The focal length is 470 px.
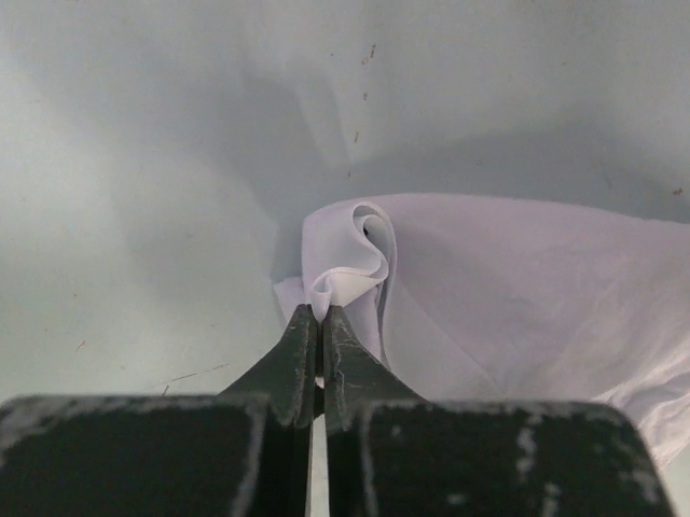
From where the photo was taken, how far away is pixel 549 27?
193mm

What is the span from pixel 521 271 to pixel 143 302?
160 mm

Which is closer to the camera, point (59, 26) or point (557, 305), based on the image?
point (59, 26)

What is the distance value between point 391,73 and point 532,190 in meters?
0.085

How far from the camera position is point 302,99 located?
0.171m

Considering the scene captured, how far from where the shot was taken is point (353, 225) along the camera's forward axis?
0.173m

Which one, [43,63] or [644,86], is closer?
[43,63]

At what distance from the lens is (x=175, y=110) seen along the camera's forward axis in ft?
0.520

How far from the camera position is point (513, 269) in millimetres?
209

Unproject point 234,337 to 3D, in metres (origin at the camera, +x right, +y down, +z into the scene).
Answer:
(-0.046, 0.033, 0.189)

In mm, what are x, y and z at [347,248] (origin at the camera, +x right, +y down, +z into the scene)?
(1, -4, 171)

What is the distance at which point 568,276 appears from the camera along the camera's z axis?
21.6 cm

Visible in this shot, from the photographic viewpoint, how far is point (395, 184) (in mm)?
192

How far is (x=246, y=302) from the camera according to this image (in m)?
0.186

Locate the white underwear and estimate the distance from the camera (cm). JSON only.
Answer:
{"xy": [536, 291], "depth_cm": 21.5}

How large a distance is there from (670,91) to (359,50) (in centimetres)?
15.5

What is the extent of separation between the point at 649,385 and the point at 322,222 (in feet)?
0.669

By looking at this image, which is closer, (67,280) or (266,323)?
(67,280)
